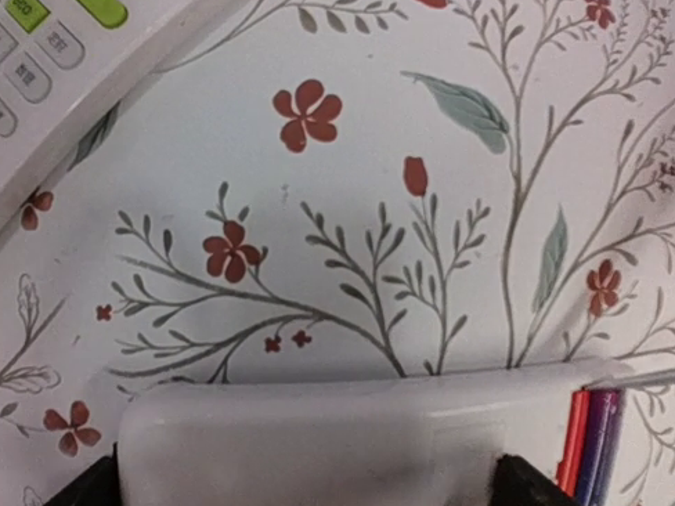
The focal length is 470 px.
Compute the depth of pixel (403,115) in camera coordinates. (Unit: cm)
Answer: 10.9
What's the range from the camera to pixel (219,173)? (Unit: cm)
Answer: 10.1
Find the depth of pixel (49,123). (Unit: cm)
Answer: 7.8
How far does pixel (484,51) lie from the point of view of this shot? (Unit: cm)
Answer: 11.4
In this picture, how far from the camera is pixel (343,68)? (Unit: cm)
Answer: 10.6
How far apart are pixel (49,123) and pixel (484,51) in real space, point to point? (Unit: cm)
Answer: 10.6
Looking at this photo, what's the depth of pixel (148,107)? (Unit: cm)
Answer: 9.7
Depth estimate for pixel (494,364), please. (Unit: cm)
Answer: 11.6
